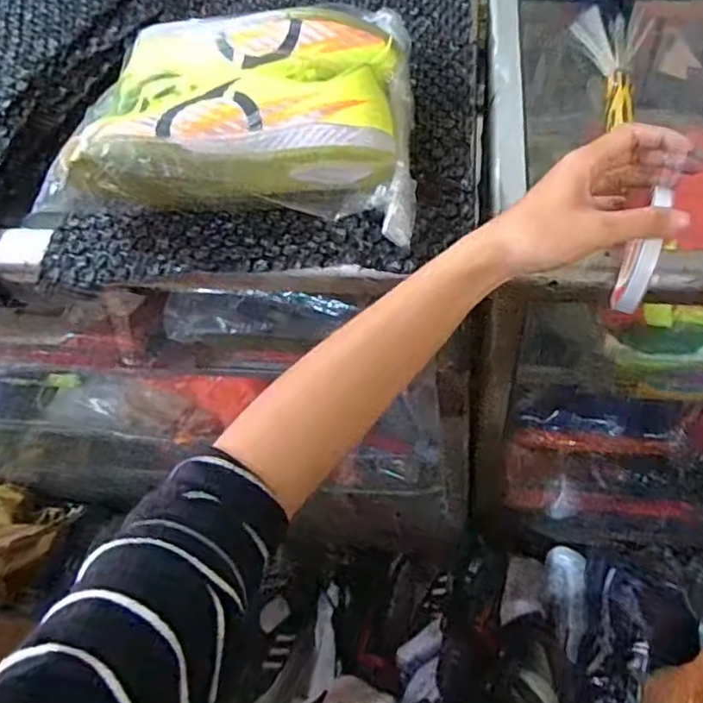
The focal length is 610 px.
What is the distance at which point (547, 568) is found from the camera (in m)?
1.222

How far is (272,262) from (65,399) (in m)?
0.571

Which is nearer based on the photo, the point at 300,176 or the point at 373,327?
the point at 373,327

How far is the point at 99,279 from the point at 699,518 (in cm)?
109.7

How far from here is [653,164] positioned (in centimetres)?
36.6

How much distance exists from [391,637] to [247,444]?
95.4 cm

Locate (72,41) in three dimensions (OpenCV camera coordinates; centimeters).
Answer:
(-25.7, -28.9, 54.9)

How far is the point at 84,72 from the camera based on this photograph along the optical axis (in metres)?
0.542

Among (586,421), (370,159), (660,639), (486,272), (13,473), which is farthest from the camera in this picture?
(13,473)

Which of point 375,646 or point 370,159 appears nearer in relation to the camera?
point 370,159

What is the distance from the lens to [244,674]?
1.205 metres

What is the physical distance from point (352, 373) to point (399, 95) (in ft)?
0.736

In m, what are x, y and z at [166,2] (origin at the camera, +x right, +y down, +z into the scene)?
(-0.191, -0.364, 0.600)

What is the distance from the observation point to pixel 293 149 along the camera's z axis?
0.402 meters

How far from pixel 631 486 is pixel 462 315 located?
91.1cm

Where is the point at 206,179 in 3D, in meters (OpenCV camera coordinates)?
(-0.098, -0.120, 0.412)

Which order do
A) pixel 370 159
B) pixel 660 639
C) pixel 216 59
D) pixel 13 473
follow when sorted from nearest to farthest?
1. pixel 370 159
2. pixel 216 59
3. pixel 660 639
4. pixel 13 473

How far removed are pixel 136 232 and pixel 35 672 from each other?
0.971 ft

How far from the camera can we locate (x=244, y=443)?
38.0cm

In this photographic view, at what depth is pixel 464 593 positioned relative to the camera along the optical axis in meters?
1.084

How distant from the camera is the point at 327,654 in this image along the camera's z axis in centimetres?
118.8

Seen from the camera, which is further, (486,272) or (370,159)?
(370,159)

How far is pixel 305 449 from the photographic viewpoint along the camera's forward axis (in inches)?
15.32
